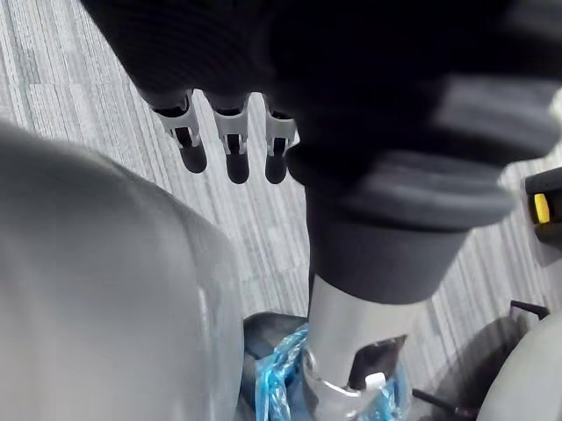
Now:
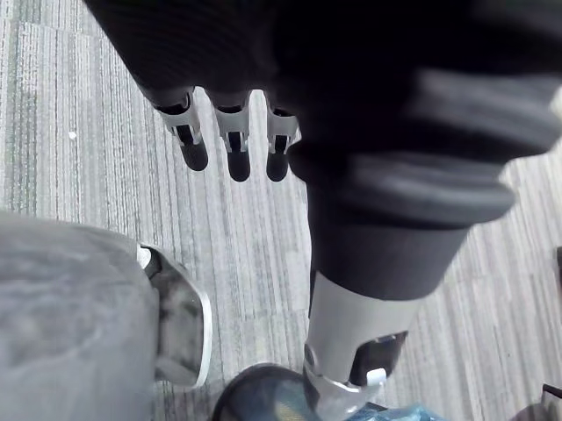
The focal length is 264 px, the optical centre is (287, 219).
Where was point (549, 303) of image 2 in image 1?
[515, 231]
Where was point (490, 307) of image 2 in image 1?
hidden
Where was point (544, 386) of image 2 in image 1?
[512, 302]
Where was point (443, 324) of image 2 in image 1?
hidden
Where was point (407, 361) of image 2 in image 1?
hidden
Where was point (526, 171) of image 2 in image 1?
hidden
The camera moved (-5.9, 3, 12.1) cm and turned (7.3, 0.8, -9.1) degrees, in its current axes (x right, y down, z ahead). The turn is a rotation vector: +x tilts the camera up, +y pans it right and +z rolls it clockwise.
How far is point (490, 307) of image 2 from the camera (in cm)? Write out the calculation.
Match in image 1: hidden, so can't triangulate
Estimated depth ≈ 74.1 cm
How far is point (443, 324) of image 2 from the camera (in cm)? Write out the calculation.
Match in image 1: hidden, so can't triangulate
Estimated depth ≈ 63.5 cm
